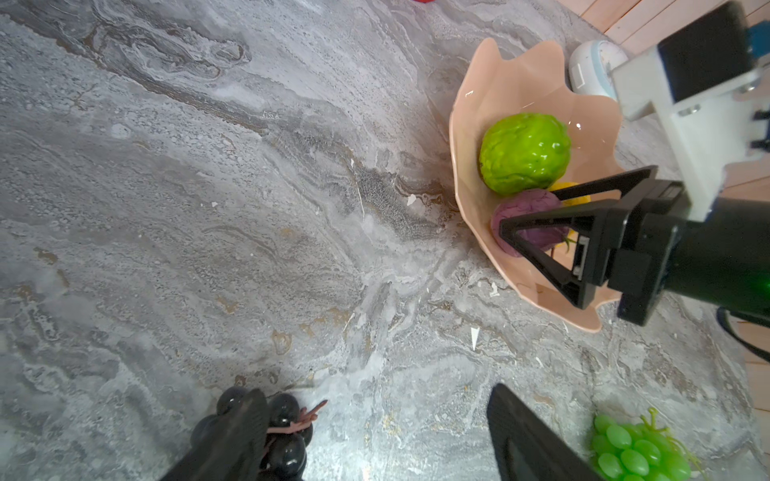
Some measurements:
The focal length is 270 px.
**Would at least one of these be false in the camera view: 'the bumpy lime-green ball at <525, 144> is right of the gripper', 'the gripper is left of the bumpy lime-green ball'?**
no

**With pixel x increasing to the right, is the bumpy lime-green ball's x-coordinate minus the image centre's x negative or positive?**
positive

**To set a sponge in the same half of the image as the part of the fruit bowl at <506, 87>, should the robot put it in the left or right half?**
right

